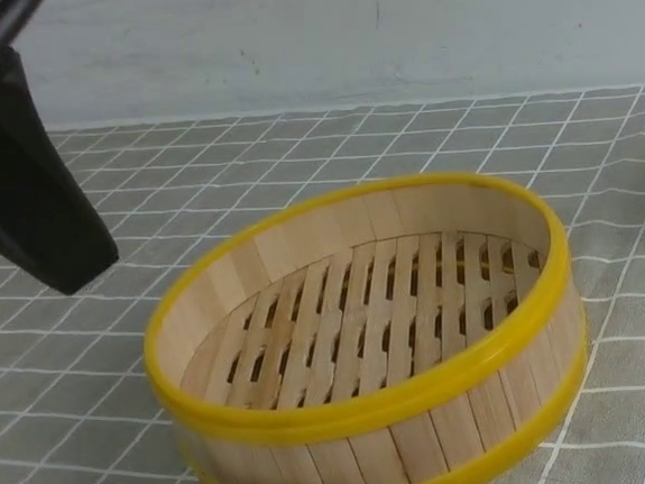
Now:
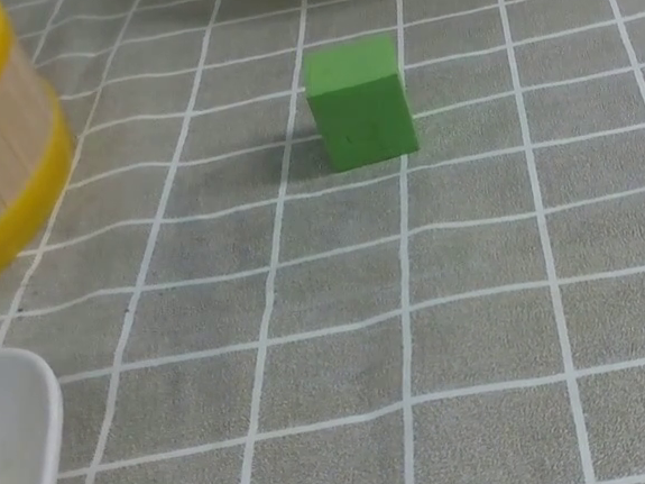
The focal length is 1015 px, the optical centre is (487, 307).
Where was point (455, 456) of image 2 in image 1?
out of view
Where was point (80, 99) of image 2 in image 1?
[596, 304]
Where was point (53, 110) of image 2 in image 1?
[581, 321]
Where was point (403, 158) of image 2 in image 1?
out of view
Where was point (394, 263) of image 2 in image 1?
out of view
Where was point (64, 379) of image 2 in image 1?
out of view
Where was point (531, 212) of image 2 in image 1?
out of view
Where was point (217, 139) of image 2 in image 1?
out of view
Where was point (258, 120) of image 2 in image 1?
out of view
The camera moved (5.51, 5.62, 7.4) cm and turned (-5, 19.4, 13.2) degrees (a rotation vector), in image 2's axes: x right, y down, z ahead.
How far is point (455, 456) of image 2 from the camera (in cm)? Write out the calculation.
In image 1: out of view, so can't triangulate
Estimated depth ≈ 28.3 cm
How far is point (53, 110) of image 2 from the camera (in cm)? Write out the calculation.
In image 1: (581, 321)
Lens distortion: small
Corrected for the turn = (581, 321) rotated by (5, -19.4, -13.2) degrees = (225, 250)
Shift in x = 225 - 53 = 172 px
Pixels from centre = 225 - 487 = -262 px
Depth = (focal length · move right - pixels from centre · move ahead) / shift = (1015 · 5.51 - (-262) · 7.4) / 172 = (5592.65 - (-1938.8)) / 172 = 7531.45 / 172 = 43.8 cm
